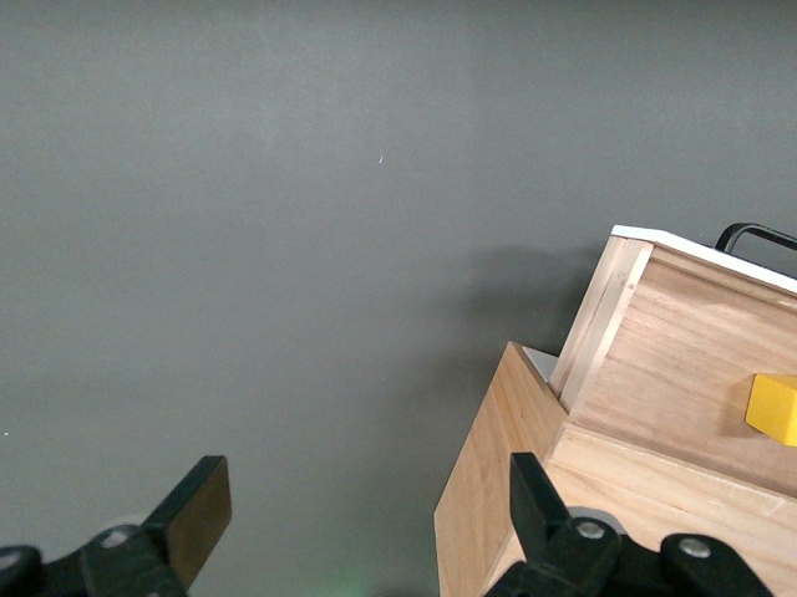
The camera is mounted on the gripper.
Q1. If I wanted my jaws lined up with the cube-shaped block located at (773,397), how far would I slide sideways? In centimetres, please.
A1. Probably 33.9 cm right.

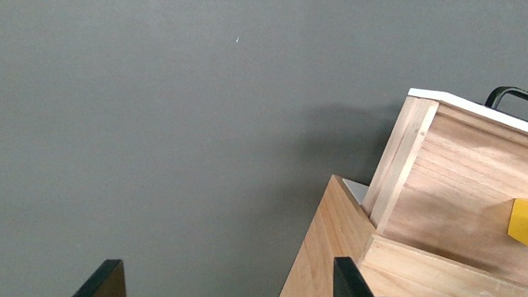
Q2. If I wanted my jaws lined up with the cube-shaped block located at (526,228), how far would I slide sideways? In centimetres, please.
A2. Probably 33.7 cm right.

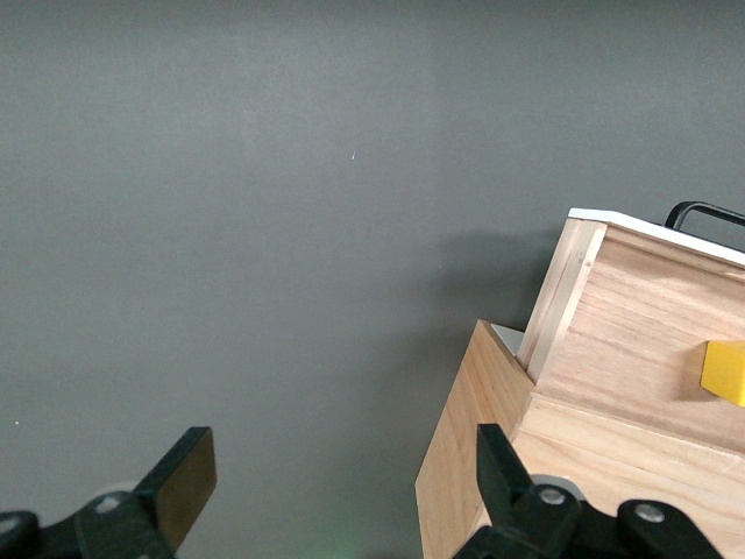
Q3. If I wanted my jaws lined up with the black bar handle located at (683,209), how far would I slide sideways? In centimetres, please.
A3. Probably 27.8 cm right.

